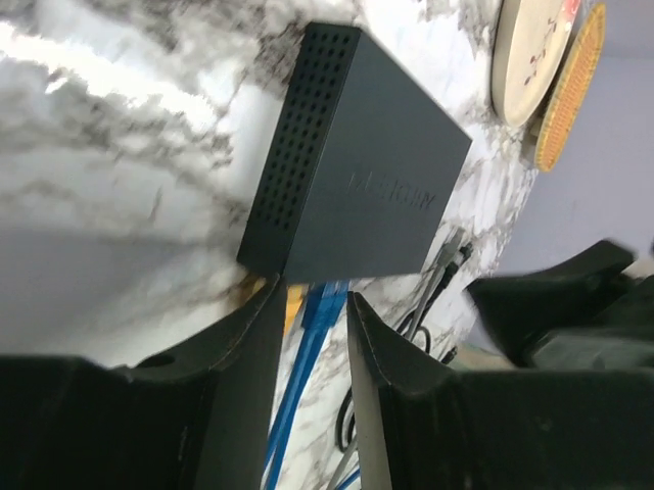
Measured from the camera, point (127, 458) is 1.7 inches away.
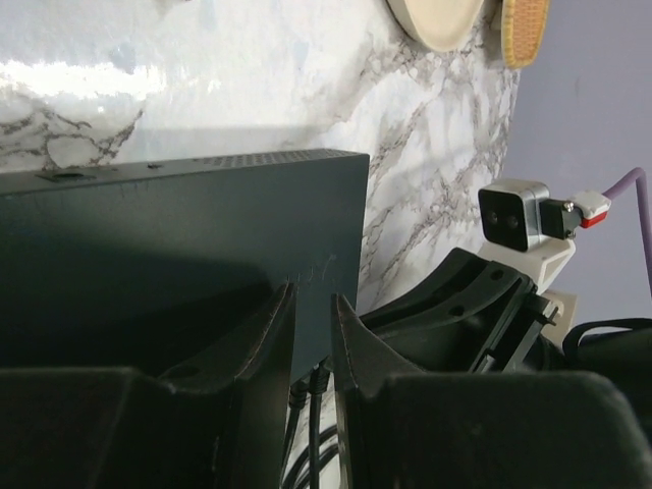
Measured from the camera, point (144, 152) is 4.8 inches away.
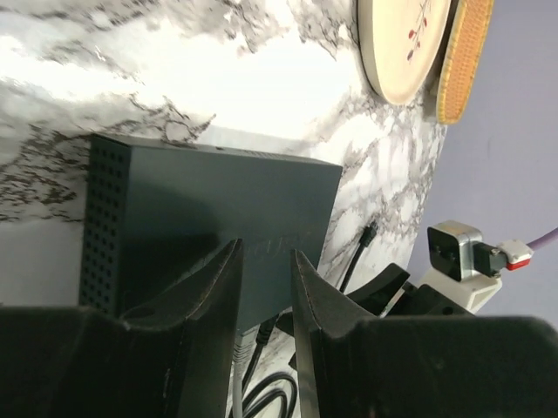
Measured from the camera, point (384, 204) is 17.1 inches away.
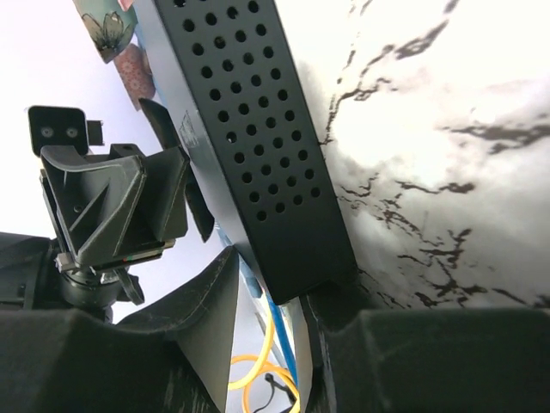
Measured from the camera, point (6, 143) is 23.3 inches away.
